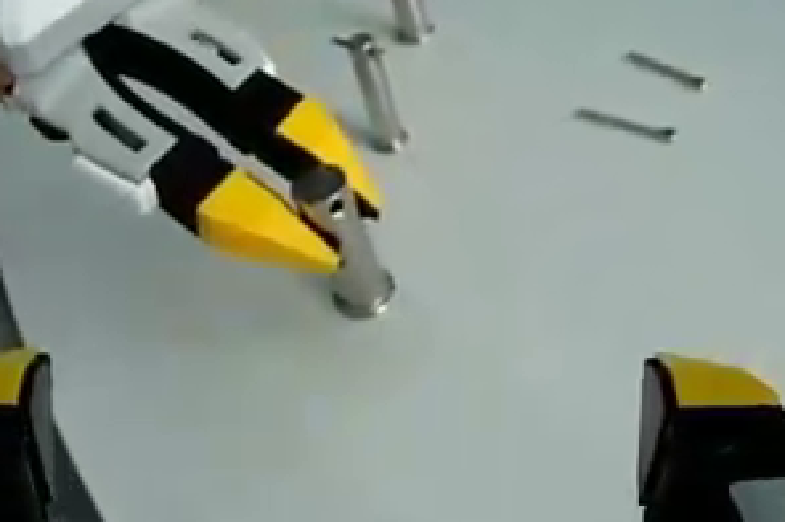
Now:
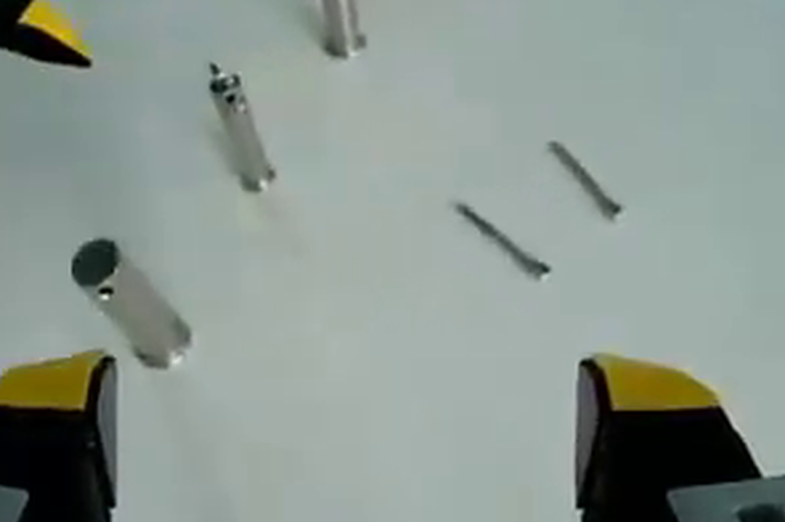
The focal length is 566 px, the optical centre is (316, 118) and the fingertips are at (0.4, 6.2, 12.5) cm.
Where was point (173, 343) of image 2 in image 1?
[380, 292]
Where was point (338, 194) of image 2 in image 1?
[471, 132]
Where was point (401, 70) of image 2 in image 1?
[475, 38]
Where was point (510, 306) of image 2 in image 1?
[650, 170]
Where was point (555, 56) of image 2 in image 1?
out of view
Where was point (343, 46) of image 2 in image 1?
[415, 33]
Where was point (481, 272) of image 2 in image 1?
[619, 150]
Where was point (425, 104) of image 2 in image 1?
[509, 54]
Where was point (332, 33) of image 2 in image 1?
[403, 23]
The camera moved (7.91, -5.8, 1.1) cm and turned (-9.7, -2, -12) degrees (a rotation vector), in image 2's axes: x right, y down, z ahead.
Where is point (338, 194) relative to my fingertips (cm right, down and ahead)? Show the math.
Match in image 1: (471, 132)
Lens distortion: small
Without the rotation = (471, 132) rotated by (9.7, 2, 12) degrees = (497, 71)
Shift in x = 497 - 338 = 159 px
Pixels from centre = 497 - 316 = 181 px
Depth = (focal length * move right - pixels from centre * move ahead) / shift = (566 * 7.91 - 181 * 1.1) / 159 = (4477.06 - 199.1) / 159 = 4277.96 / 159 = 26.9 cm
Right of the camera = (x - centre x) * depth / focal length = (338 - 316) * 26.9 / 566 = 1.0 cm
Down from the camera = (y - centre y) * depth / focal length = (194 - 118) * 26.9 / 566 = 3.6 cm
From the fingertips = (right, down, depth) - fingertips = (1.0, 3.6, 26.9) - (0.4, 6.2, 12.5) = (0.6, -2.6, 14.4) cm
Between the fingers? no
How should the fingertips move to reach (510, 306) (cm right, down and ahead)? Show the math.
Match in image 1: (650, 170)
Lens distortion: too large to triangulate
Depth by eye: about 20.6 cm
Right of the camera: about 7.7 cm
Down from the camera: about 7.4 cm
From the fingertips = (right, down, depth) - fingertips = (7.7, 7.4, 20.6) - (0.4, 6.2, 12.5) = (7.3, 1.2, 8.1) cm
Between the fingers? no
